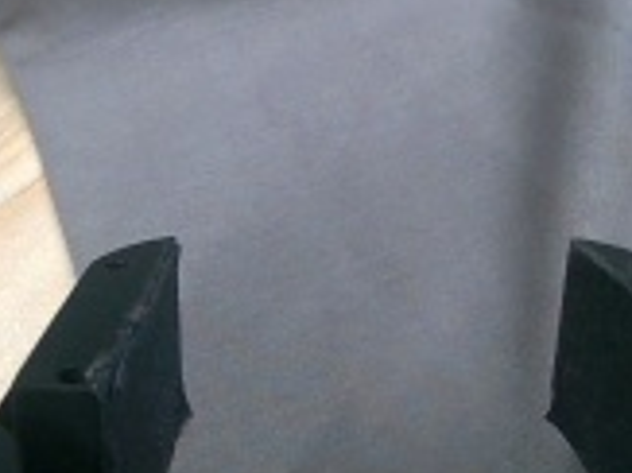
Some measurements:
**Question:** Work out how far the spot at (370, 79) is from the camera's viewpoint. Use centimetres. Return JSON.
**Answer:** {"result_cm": 16.3}

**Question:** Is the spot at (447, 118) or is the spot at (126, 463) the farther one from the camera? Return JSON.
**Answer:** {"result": "spot at (447, 118)"}

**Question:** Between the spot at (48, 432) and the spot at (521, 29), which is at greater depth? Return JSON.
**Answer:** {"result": "spot at (521, 29)"}

